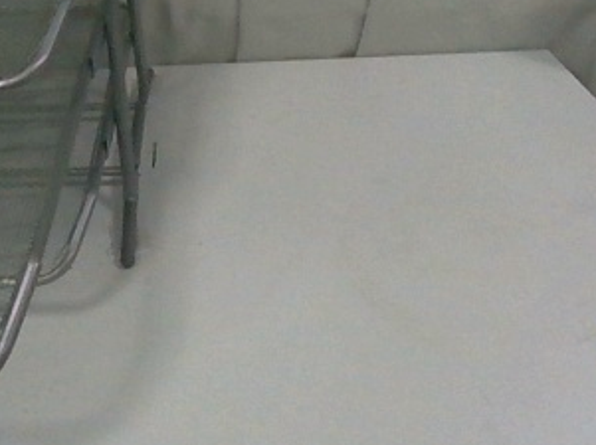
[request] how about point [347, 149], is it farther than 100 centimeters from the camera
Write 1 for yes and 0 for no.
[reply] 0
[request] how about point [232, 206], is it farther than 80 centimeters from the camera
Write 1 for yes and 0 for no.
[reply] 0
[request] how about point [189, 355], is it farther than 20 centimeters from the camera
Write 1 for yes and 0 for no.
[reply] 1
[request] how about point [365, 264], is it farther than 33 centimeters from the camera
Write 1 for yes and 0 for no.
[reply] 1
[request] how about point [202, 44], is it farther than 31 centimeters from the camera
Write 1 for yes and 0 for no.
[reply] 1
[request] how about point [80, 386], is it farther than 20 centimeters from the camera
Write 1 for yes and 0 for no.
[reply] 1
